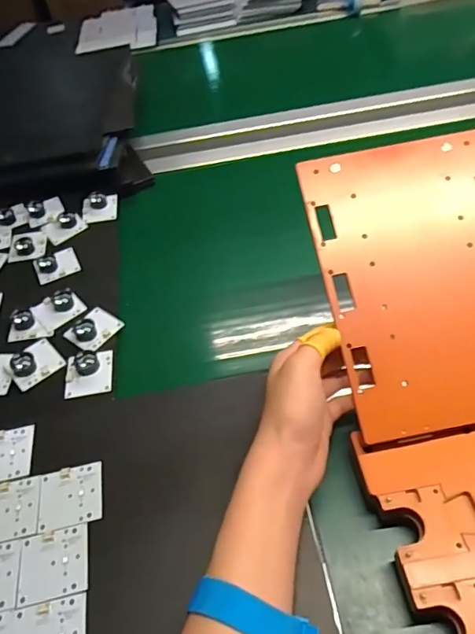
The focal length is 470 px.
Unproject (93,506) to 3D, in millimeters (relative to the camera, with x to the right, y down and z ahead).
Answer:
(-105, 138, 344)

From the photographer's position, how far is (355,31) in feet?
3.465

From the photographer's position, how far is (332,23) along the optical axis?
1.054 m

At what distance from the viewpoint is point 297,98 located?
3.886 ft

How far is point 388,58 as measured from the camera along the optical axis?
115.1cm

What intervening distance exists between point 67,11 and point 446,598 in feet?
7.944

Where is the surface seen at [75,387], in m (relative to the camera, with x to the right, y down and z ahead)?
(-0.154, 0.067, 0.448)

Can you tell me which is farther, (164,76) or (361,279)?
(164,76)

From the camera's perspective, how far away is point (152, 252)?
0.703m

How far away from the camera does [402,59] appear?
1.152 meters

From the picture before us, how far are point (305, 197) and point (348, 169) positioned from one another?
4.5 centimetres

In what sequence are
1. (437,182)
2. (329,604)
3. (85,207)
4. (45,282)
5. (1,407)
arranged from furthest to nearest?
(85,207) > (45,282) > (1,407) > (437,182) > (329,604)

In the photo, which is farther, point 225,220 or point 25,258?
point 225,220

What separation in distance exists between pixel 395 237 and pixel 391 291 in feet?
0.146

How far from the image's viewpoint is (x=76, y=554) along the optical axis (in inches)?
12.75

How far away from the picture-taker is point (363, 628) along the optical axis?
312 millimetres

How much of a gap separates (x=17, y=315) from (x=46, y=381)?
88mm

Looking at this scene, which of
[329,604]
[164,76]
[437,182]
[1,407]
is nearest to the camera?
[329,604]

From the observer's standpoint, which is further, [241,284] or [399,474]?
[241,284]

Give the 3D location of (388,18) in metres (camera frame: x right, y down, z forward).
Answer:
(0.350, -0.690, 1.088)

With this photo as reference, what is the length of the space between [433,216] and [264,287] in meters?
0.426

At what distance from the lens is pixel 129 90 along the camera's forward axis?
2.464ft

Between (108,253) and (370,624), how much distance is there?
1.492 feet
